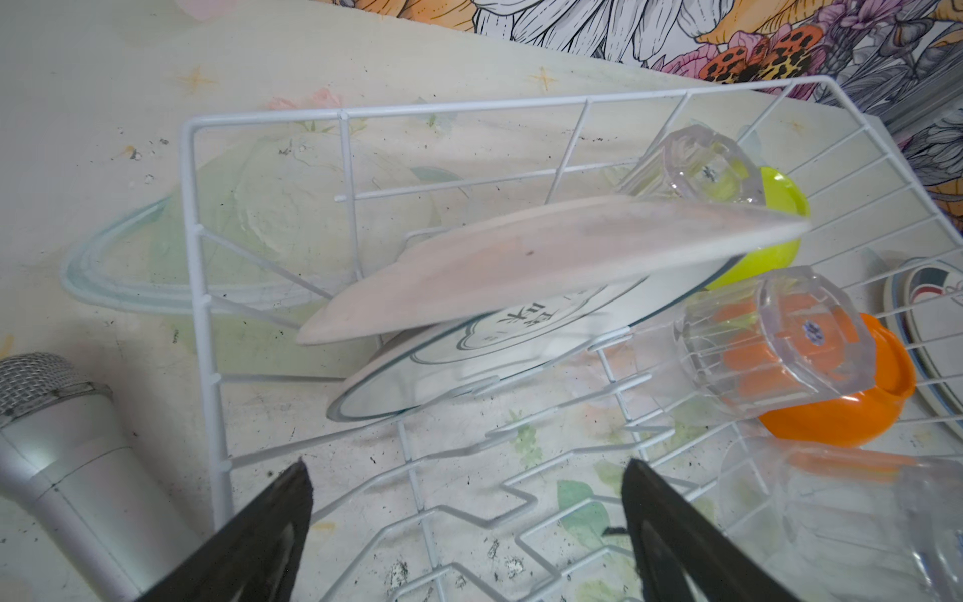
If the gripper must move toward the silver cylinder near x=75, y=475, should it shift right or left in this view?
[A] left [B] right
Answer: A
Would a person facing the camera need to reach to their left to get the lime-green bowl near x=784, y=195?
[A] no [B] yes
Answer: B
Which side, right or left, should the arm veer to avoid clipping the silver cylinder near x=75, y=475?
[A] left [B] right
Answer: B
